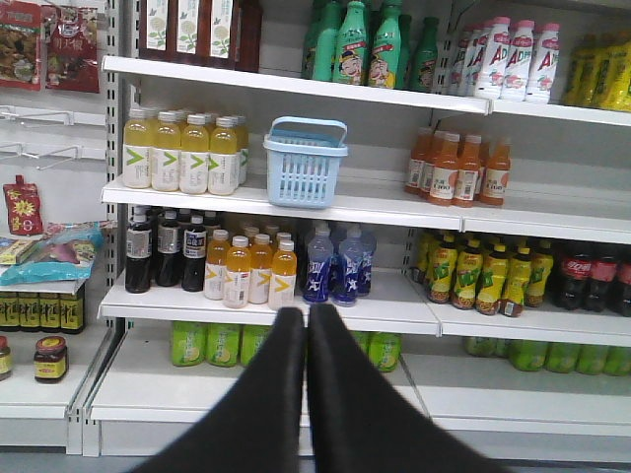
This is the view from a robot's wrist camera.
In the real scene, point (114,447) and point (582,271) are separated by 139 centimetres, point to point.
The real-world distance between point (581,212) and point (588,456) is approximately 71 centimetres.
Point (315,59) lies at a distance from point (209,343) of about 85 centimetres.
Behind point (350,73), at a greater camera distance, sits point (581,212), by 33 centimetres.
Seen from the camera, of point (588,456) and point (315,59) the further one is point (588,456).
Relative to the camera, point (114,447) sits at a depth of 128 centimetres.
